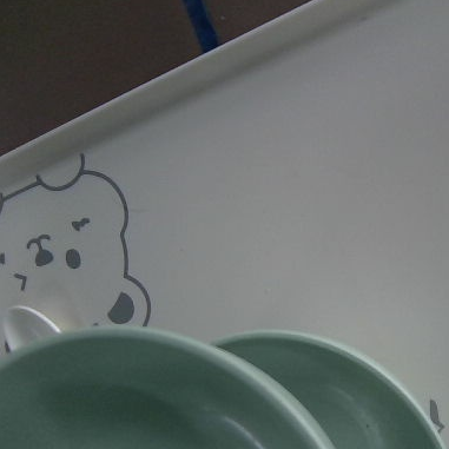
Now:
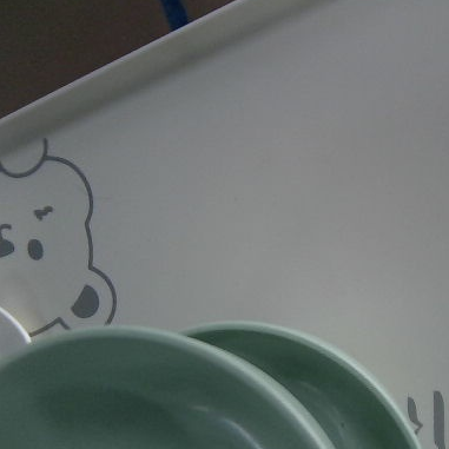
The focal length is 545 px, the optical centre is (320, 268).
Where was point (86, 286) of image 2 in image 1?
[122, 294]
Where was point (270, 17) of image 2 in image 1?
[297, 38]
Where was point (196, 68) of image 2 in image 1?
[226, 87]
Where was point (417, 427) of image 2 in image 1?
[439, 428]
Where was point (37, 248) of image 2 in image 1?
[74, 257]
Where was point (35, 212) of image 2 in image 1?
[73, 224]
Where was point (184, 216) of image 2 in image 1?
[215, 227]
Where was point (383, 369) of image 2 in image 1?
[406, 373]
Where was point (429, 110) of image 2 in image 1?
out of view
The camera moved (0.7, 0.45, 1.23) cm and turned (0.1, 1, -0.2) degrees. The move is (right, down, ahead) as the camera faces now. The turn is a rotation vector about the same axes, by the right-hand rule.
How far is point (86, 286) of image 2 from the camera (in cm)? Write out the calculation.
In image 1: (122, 294)
Lens distortion: small
With the camera's turn undone = (122, 294) rotated by (-0.1, -1, 0.2) degrees = (111, 294)
Disparity in x = 111 - 86 = 25 px
Pixels from centre = 111 - 320 = -209 px
Depth = (focal length * move right - pixels from centre * move ahead) / disparity = (545 * 0.7 - (-209) * 1.23) / 25 = (381.5 - (-257.07)) / 25 = 638.57 / 25 = 25.5 cm
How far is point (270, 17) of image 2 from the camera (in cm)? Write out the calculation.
In image 1: (297, 38)
Lens distortion: small
With the camera's turn undone = (297, 38) rotated by (-0.1, -1, 0.2) degrees = (288, 39)
Disparity in y = 39 - 17 = 22 px
Pixels from centre = 39 - 268 = -229 px
Depth = (focal length * move down - pixels from centre * move ahead) / disparity = (545 * 0.45 - (-229) * 1.23) / 22 = (245.25 - (-281.67)) / 22 = 526.92 / 22 = 24.0 cm
